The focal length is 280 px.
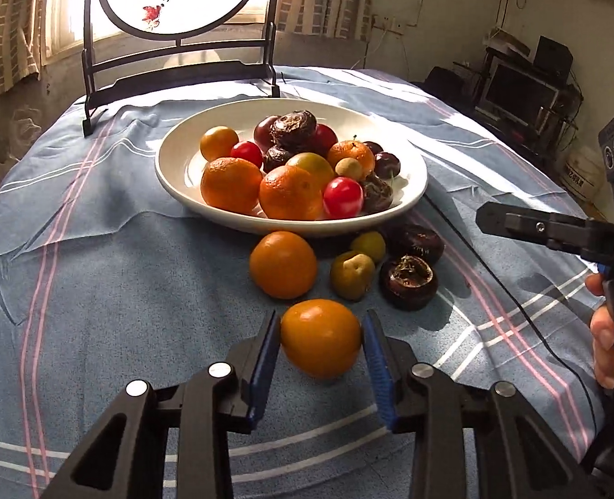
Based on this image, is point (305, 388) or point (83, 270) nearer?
point (305, 388)

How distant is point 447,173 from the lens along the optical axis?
0.964 ft

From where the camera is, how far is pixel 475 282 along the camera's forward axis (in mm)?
188

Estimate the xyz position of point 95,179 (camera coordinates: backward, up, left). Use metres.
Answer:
(-0.228, 0.073, 0.226)

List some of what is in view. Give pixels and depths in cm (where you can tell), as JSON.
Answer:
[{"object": "black cable", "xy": [528, 314]}, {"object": "black stand", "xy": [178, 68], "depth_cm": 39.0}, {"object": "yellow-orange fruit", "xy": [321, 337], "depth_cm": 11.0}, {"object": "white plate", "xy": [173, 177]}, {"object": "blue striped cloth", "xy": [95, 291], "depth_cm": 14.8}]

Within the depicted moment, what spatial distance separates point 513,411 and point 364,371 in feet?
0.305

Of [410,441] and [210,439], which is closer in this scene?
[210,439]

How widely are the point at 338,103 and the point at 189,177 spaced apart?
0.343 m

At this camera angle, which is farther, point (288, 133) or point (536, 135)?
point (536, 135)

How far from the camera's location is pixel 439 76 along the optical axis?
1.077 metres

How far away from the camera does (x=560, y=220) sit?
10.1 cm

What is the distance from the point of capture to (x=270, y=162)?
0.231 meters

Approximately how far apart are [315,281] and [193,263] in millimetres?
79

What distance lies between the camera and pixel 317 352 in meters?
0.109

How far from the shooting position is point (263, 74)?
462mm

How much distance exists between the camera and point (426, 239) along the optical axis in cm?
18.3

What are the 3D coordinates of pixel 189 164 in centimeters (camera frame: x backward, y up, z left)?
(-24.3, 8.1, 11.3)

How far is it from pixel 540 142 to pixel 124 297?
4.994 ft
